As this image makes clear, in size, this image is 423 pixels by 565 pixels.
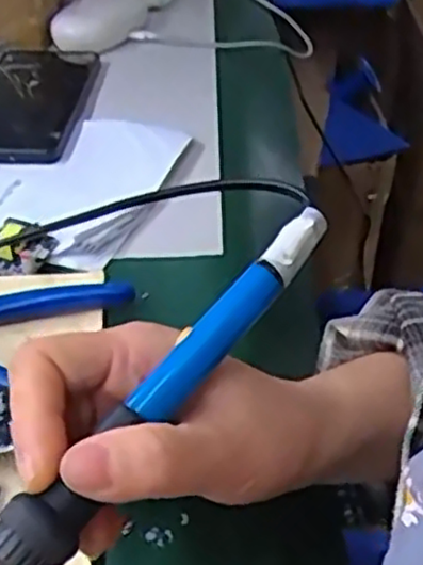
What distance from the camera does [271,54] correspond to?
2.216ft

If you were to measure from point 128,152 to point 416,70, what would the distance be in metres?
1.017

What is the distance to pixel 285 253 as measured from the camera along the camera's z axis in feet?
0.820

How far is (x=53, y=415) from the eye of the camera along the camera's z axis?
8.68 inches

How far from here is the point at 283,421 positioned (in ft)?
0.842

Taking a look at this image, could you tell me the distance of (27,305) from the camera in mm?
374

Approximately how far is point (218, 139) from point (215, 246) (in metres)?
0.119

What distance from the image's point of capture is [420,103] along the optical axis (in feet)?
4.313

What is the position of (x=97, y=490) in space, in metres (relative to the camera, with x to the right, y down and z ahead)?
(-0.031, 0.056, 0.208)

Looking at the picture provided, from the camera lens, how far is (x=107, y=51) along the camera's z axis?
0.625 meters

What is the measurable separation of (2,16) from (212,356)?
1.523ft

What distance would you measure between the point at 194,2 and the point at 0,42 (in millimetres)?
204

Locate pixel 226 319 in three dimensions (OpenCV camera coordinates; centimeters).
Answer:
(0.5, 1.2, 24.3)

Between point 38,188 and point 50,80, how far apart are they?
21.8cm

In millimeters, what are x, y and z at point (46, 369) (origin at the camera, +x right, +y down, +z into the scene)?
(-48, 26, 228)

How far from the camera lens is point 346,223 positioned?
0.971 metres

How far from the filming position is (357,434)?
282 millimetres
